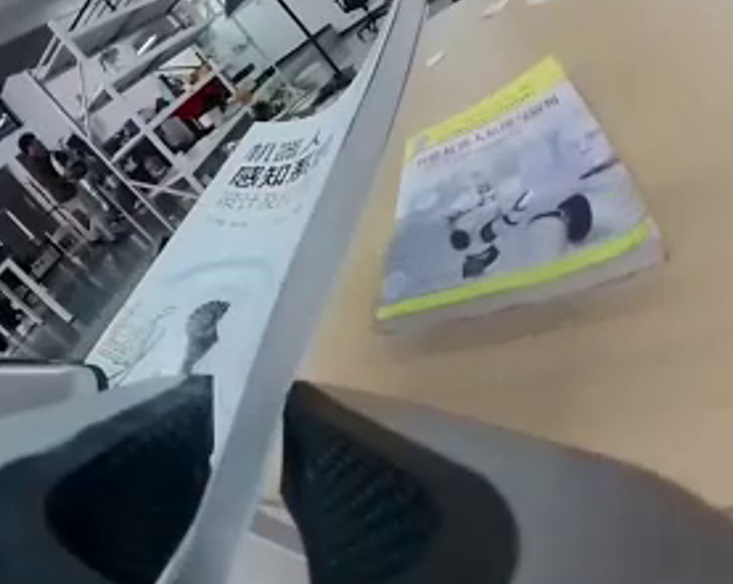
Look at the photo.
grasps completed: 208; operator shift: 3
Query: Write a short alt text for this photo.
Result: A gripper holds a pale book with Chinese writing on its cover, while another book lies on a table.
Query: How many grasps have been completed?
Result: 208 grasps have been completed.
Query: Depth difference? the spot at column 392, row 236 vs. the spot at column 414, row 339. (Unit: cm) Digits only.
Result: 6.7
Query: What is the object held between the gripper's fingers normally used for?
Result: Reading
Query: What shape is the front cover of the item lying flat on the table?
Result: It is rectangular.
Query: Does the yellow book @ column 514, row 186 or the spot at column 546, row 365 sit farther from the camera?
Result: yellow book @ column 514, row 186
